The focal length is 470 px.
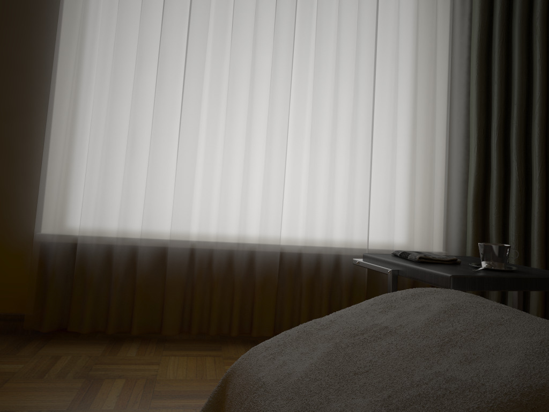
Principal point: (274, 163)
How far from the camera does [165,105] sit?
2.33 meters

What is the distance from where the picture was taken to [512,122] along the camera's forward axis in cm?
237

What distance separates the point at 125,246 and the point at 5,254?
57 cm

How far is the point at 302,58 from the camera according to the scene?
96.8 inches

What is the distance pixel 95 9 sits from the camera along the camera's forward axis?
232cm

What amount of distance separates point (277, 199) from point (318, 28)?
92cm

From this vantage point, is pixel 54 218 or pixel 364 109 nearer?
pixel 54 218

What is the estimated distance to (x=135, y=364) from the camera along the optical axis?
6.34ft

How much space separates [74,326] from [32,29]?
4.76 feet

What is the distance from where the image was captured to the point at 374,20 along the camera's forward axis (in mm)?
2527

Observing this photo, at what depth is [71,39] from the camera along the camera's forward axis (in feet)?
7.51

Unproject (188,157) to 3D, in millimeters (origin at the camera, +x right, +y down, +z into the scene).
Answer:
(-418, -29, 2312)

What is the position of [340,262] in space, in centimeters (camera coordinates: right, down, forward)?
(34, 51, 243)

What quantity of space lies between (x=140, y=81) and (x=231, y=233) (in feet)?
2.86

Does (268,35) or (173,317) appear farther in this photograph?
(268,35)

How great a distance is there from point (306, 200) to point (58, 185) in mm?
1194

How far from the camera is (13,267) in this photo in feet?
7.39

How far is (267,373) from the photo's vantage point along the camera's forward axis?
2.94 feet

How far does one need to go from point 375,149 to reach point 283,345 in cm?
167

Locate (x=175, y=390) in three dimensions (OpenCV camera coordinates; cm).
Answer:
(-36, 81, 170)

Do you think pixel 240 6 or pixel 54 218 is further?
pixel 240 6
